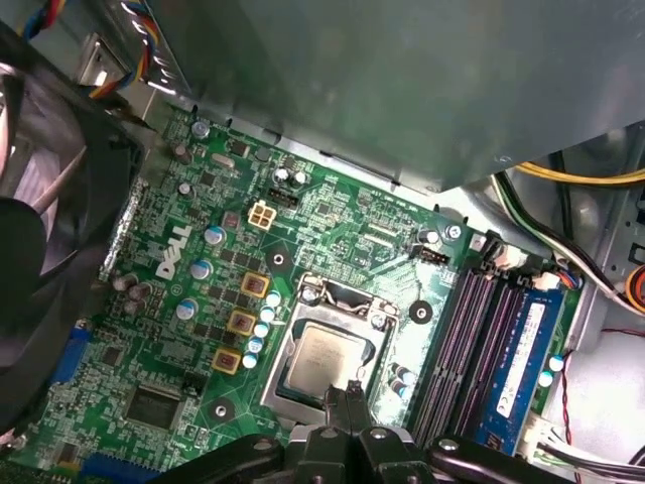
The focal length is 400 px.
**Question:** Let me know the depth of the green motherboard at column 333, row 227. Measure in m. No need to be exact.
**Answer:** 0.19

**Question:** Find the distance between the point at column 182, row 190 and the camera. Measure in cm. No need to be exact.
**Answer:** 18

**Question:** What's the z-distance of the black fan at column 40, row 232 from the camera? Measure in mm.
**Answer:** 95

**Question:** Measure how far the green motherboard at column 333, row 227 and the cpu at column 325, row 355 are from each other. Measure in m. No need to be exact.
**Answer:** 0.06

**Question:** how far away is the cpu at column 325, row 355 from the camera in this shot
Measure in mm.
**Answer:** 187

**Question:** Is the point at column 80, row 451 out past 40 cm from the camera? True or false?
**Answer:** false

